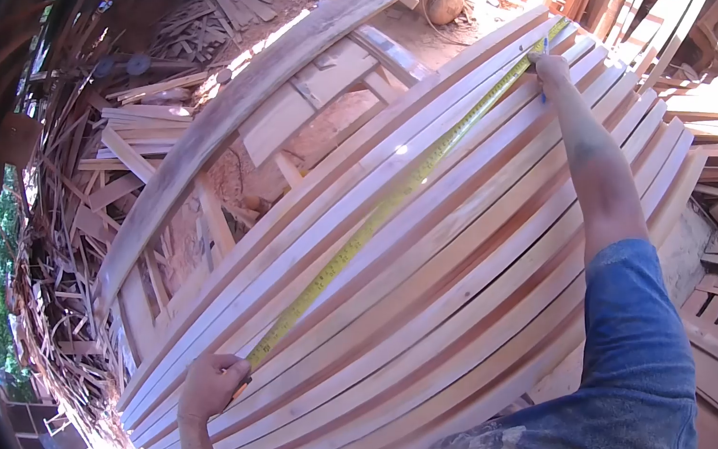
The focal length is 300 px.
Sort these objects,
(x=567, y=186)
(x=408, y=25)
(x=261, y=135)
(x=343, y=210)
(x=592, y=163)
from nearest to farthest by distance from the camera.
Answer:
(x=592, y=163) < (x=567, y=186) < (x=343, y=210) < (x=261, y=135) < (x=408, y=25)

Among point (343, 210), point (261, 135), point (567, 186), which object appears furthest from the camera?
point (261, 135)

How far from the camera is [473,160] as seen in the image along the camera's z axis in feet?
1.525

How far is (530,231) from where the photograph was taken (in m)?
0.407

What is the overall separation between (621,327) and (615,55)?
6.254 ft

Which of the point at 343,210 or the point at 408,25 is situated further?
the point at 408,25

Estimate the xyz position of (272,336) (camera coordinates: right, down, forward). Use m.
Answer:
(-0.125, 0.156, 0.381)

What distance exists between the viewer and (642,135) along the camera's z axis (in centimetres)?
34.6

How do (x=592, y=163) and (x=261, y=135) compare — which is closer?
(x=592, y=163)

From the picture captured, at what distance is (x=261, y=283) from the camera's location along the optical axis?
0.565 metres

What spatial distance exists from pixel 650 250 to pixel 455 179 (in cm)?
32.9

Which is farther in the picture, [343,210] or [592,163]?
[343,210]

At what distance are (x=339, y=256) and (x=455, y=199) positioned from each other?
212mm

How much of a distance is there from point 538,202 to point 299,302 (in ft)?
1.301

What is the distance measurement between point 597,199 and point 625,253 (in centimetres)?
8.8

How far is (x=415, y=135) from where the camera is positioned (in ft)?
1.697

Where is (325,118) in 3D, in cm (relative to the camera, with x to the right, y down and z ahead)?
(-22.1, -64.9, 174.3)

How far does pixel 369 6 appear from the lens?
74.7 cm

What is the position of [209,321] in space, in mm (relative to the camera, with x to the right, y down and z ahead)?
(-358, 225, 602)

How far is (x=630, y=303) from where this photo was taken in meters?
0.163

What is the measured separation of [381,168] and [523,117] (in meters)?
0.278

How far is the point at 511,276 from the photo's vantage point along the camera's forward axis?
1.333 feet

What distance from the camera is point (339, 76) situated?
75.5 cm
